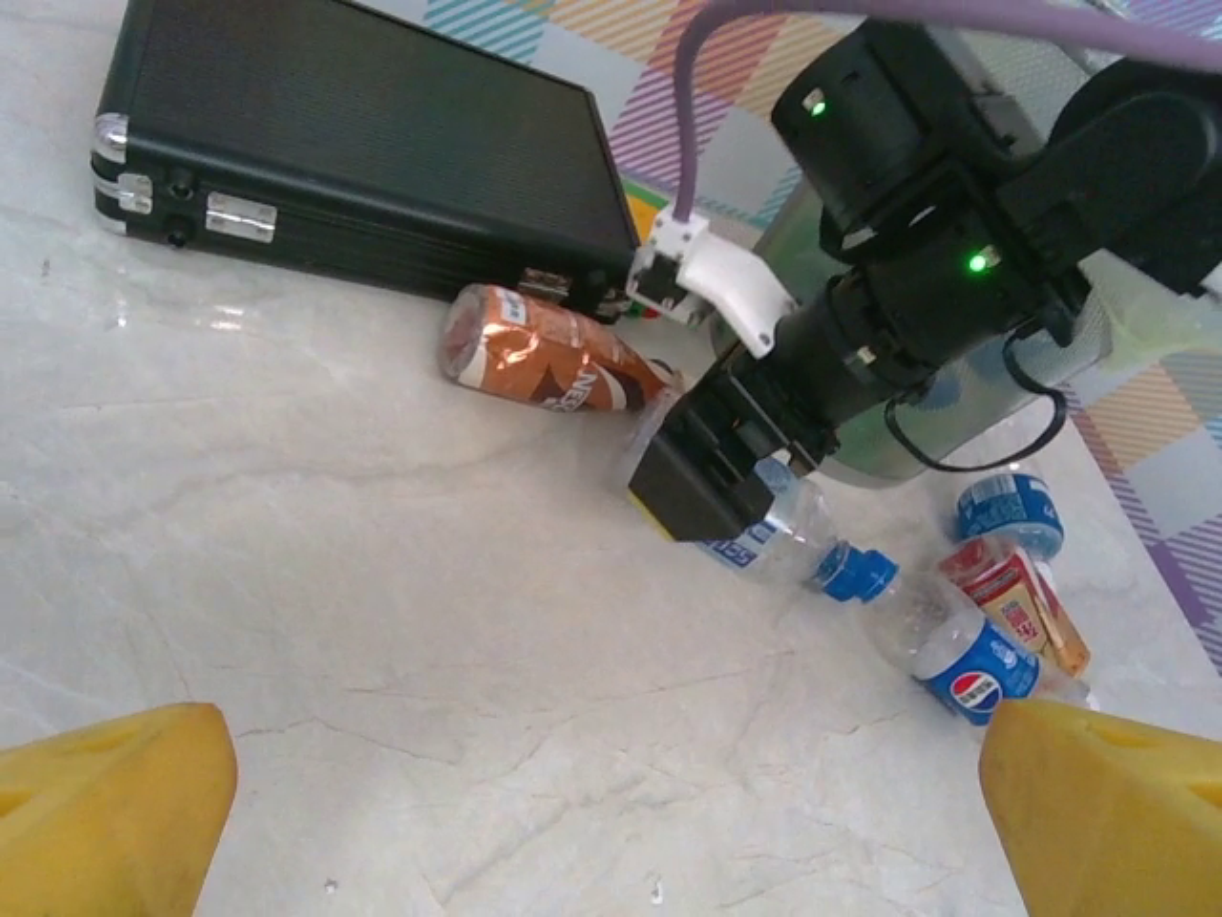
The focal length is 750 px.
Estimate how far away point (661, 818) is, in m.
0.340
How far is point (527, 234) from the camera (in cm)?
43.1
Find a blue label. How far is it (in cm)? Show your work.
Position in the image: (995, 673)
Edges: (950, 708), (1018, 648)
Span in the image = √((1018 − 950)² + (708 − 648)²) = 91 px
Physical span ≈ 5.2 cm
Depth = focal length × physical span / span in the image = 750 × 5.2 / 91 = 42.9 cm
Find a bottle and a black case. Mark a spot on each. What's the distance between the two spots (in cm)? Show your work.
Bottle: pixel (923, 625), depth ≈ 45.1 cm
Black case: pixel (312, 134), depth ≈ 39.3 cm
Gap across the image ≈ 44.1 cm
Depth gap = 45.1 − 39.3 = 5.8 cm
Straight-line distance = √(gap across the image² + depth gap²) = √(44.1² + 5.8²) = 44.5 cm
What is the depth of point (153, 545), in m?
0.306
